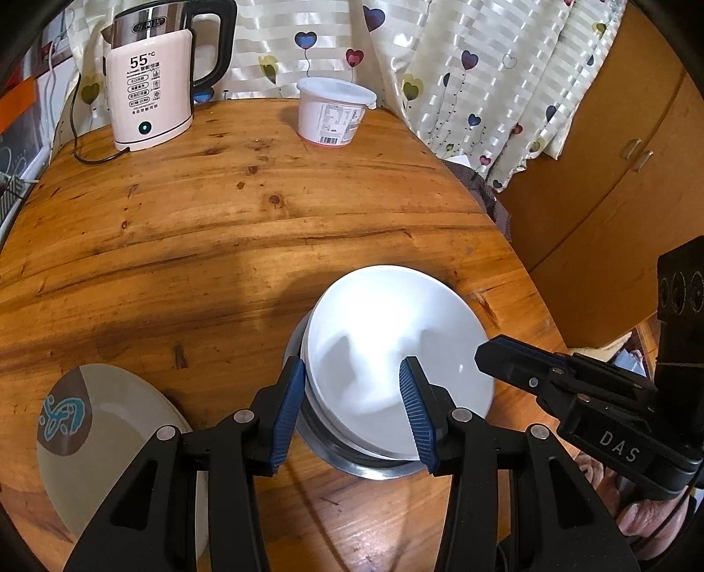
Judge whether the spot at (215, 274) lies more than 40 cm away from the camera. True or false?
False.
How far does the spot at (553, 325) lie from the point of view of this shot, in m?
0.300 m.
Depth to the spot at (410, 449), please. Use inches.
4.4 in.
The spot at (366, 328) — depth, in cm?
17.1 cm.
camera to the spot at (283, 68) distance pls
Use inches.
16.1 in.
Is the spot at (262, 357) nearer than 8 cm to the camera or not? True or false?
False.
